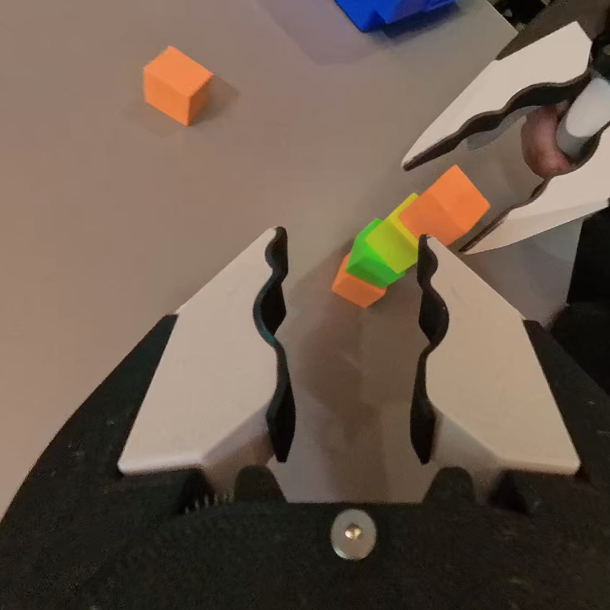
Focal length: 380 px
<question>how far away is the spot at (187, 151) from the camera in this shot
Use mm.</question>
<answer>231 mm</answer>
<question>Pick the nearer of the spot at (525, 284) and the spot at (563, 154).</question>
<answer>the spot at (563, 154)</answer>
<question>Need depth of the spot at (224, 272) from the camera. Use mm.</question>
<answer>114 mm</answer>
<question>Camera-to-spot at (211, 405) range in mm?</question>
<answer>77 mm</answer>
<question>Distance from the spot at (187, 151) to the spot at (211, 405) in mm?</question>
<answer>197 mm</answer>
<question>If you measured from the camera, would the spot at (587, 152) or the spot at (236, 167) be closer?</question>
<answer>the spot at (587, 152)</answer>
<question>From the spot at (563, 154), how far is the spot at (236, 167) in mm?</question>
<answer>199 mm</answer>
